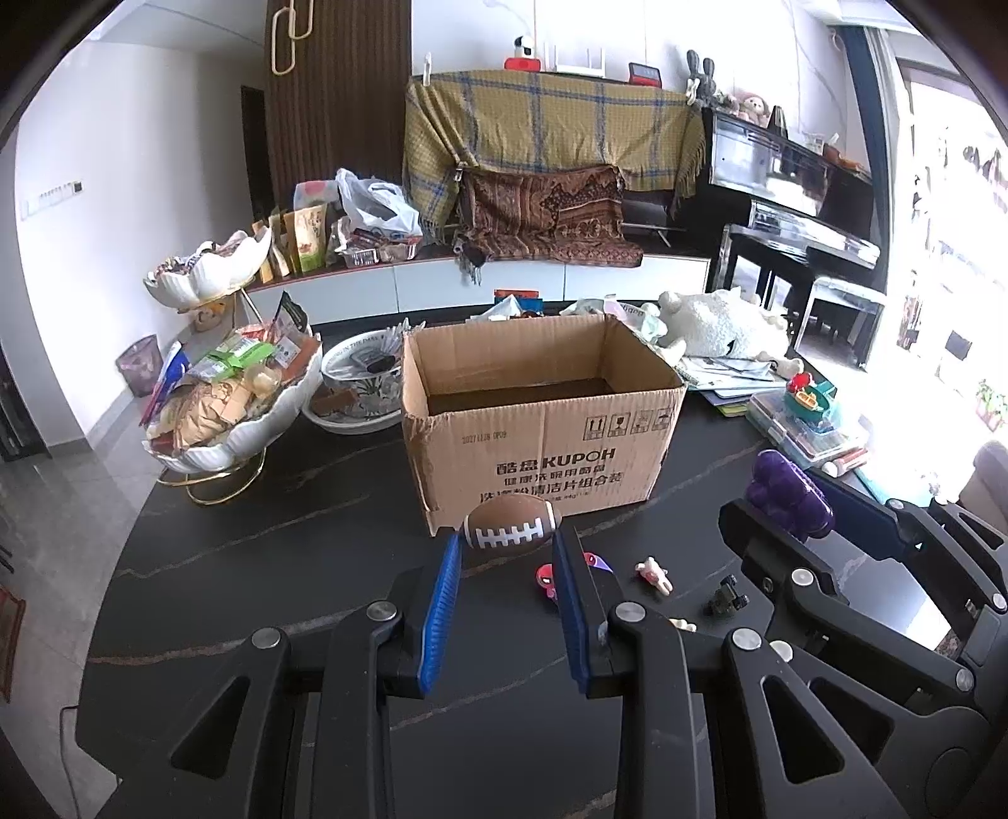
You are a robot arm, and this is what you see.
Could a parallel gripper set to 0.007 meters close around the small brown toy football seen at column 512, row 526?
no
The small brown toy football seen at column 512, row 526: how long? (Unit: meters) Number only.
0.031
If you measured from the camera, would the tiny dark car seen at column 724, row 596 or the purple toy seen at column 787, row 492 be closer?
purple toy
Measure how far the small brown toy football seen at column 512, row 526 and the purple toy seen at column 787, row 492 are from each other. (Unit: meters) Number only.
0.092
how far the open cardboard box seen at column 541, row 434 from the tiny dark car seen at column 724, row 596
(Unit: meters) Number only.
0.216
